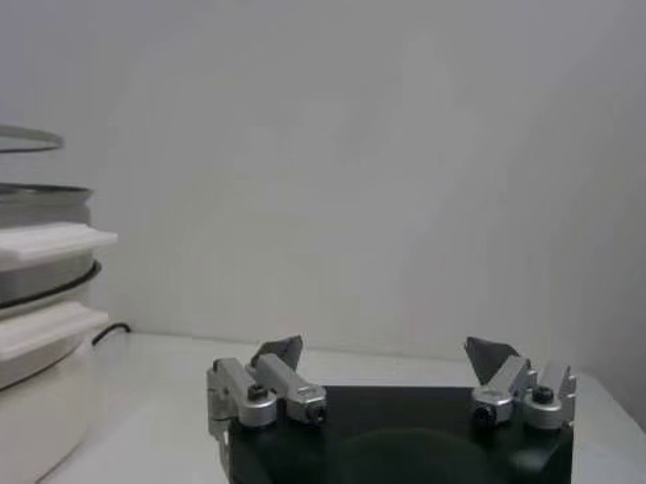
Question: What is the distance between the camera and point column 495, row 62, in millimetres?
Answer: Looks like 509 millimetres.

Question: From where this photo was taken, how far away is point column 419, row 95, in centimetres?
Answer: It's about 53.6 centimetres away.

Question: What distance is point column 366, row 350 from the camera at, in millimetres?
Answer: Maybe 601 millimetres.

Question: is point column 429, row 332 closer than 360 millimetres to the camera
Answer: Nope.

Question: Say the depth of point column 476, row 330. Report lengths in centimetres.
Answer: Depth: 56.3 centimetres.

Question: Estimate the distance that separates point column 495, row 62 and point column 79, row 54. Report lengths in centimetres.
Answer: 56.2 centimetres

